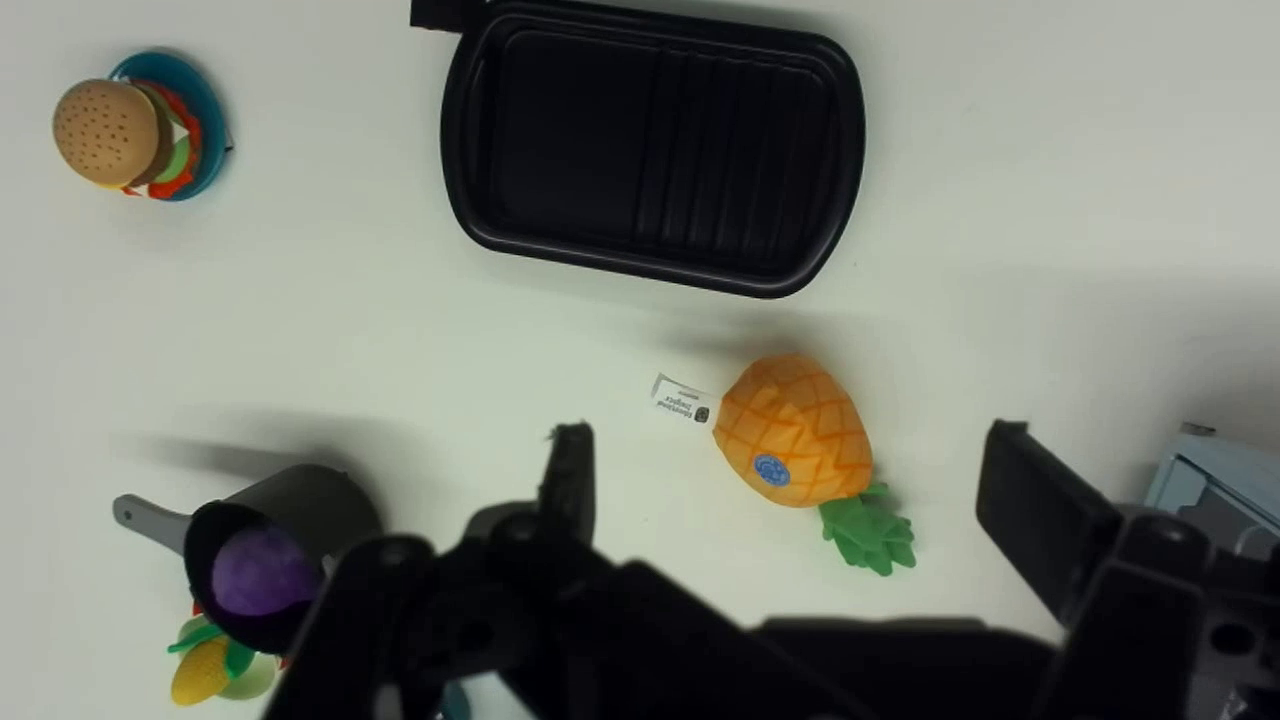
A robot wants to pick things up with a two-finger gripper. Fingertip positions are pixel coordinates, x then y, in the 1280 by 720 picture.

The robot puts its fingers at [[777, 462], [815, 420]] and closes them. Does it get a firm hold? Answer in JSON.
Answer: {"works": false, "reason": "too_narrow"}

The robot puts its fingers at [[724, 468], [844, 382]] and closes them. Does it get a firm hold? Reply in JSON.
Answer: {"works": true}

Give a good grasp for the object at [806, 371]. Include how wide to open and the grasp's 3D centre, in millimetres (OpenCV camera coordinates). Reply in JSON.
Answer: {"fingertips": [[734, 480], [857, 399]], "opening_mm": 87, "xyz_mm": [90, 46, 432]}

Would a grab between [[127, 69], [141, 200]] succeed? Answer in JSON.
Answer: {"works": true}

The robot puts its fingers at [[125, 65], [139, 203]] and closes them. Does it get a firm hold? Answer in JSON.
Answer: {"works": true}

